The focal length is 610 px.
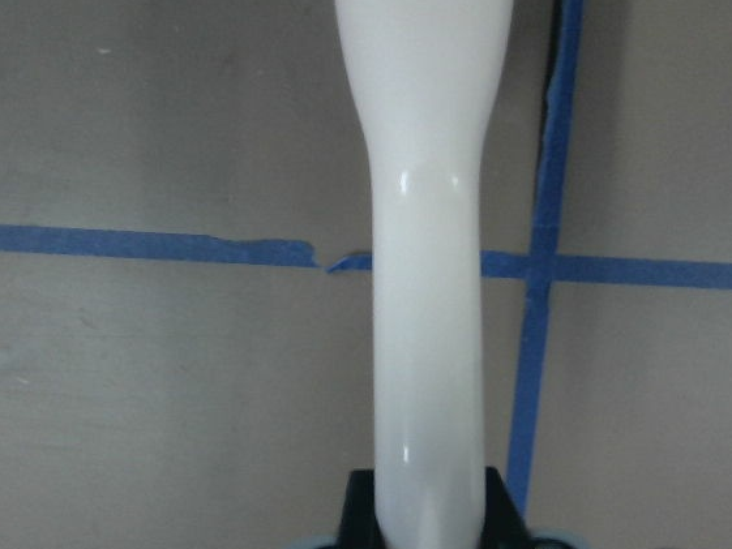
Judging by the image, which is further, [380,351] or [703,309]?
[703,309]

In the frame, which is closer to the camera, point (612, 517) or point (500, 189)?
point (500, 189)

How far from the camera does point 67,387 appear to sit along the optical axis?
237 mm

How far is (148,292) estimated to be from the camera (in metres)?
0.23

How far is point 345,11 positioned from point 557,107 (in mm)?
104

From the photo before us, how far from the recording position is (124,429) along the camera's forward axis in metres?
0.24

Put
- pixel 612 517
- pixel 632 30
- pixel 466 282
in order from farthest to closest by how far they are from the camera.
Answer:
pixel 612 517 → pixel 632 30 → pixel 466 282

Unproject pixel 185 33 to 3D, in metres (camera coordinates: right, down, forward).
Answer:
(-0.061, -0.081, 0.207)

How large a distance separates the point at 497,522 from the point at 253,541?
156 millimetres

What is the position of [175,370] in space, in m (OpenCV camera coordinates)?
(-0.074, 0.037, 0.234)

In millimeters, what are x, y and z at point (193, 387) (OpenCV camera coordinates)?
(-67, 44, 236)

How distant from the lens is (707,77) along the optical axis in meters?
0.20

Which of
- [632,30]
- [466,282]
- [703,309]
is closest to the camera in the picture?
[466,282]

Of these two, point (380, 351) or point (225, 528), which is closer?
point (380, 351)

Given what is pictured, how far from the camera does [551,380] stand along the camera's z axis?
0.23m

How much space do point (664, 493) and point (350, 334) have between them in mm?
143

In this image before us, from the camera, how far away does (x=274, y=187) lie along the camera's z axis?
217 millimetres

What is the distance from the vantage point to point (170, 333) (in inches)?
9.09

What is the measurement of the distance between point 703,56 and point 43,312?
9.93 inches

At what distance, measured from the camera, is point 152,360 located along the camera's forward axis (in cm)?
23.4

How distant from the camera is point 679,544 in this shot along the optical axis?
0.24 metres

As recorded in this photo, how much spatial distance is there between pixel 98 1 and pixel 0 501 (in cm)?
20.0

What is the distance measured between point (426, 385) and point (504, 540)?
0.115 feet
